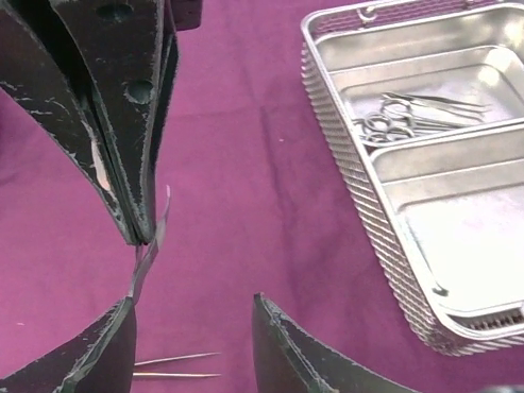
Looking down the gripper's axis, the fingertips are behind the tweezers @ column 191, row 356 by nine centimetres.
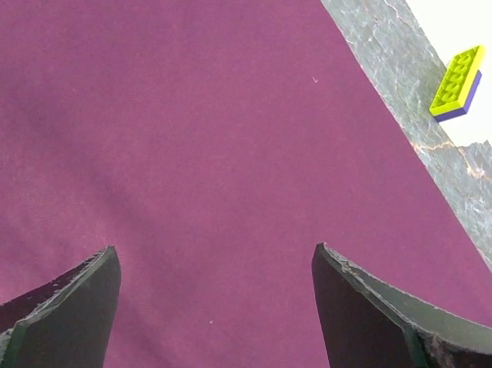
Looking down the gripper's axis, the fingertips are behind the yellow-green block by thirty centimetres.
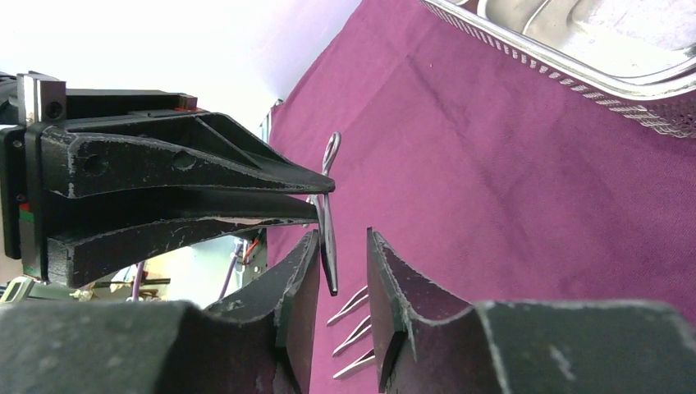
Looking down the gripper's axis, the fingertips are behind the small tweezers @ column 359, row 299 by five centimetres.
